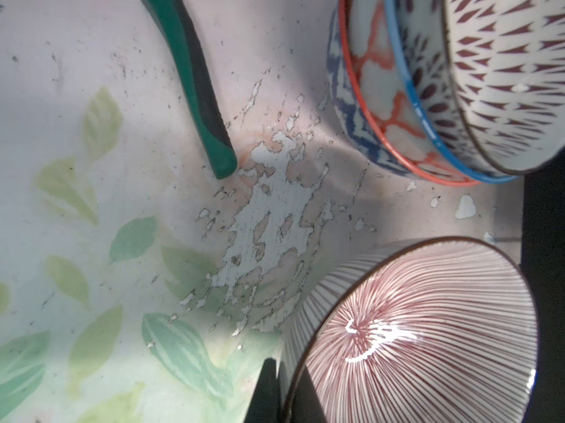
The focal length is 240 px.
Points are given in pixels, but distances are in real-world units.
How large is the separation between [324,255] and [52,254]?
0.141 m

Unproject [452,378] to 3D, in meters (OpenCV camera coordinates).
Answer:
(0.087, 0.080, 0.116)

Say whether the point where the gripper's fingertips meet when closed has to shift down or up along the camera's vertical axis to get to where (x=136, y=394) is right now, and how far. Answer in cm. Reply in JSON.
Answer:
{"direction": "down", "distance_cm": 3.2}

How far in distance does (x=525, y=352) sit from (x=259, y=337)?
0.127 metres

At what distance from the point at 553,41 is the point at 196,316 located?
21.2 centimetres

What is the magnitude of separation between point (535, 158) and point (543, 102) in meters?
0.035

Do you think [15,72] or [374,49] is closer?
[374,49]

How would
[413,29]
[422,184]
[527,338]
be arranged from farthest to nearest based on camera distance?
[422,184], [527,338], [413,29]

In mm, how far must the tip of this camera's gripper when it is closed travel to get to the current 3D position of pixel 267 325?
50

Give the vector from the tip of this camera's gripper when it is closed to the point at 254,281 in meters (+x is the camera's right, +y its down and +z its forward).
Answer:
(-0.015, -0.020, 0.047)

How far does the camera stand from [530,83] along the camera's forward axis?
0.389ft

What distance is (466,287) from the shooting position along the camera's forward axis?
4.30 inches

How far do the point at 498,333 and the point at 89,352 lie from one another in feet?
0.647

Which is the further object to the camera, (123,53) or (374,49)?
(123,53)

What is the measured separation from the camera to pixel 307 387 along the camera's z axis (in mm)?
72

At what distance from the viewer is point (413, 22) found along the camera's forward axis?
0.219ft

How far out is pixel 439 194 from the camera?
176 mm

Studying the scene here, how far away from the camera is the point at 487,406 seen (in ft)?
0.344

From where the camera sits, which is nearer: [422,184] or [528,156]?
[528,156]

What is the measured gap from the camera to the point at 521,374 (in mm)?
100

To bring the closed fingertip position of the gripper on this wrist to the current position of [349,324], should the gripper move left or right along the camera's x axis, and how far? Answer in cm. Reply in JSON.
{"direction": "right", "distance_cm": 3.7}

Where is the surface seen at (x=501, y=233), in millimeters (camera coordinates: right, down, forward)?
(180, 17, 194)

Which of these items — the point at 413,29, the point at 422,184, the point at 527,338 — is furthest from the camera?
the point at 422,184

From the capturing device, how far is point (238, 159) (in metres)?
0.136

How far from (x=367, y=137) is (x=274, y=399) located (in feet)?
0.317

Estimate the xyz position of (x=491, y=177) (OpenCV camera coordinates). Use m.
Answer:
(0.077, -0.011, 0.088)

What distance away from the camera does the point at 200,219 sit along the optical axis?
0.425 feet
